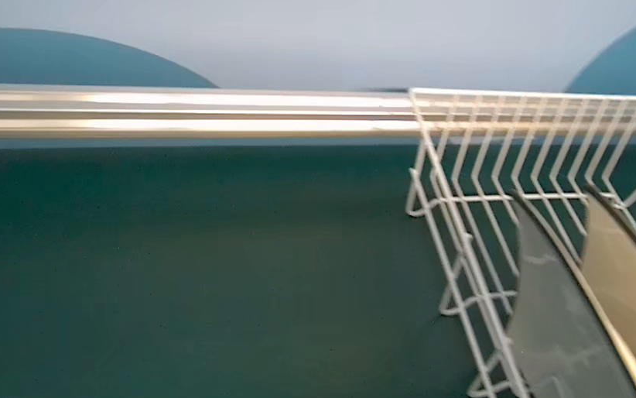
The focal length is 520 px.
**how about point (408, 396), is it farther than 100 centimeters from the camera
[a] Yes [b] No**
[b] No

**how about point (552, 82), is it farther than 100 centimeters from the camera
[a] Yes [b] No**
[b] No

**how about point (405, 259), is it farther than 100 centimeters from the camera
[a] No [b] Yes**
[a] No

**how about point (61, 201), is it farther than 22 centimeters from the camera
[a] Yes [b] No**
[a] Yes

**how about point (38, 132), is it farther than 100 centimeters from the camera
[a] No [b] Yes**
[a] No

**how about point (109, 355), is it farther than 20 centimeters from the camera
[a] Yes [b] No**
[a] Yes

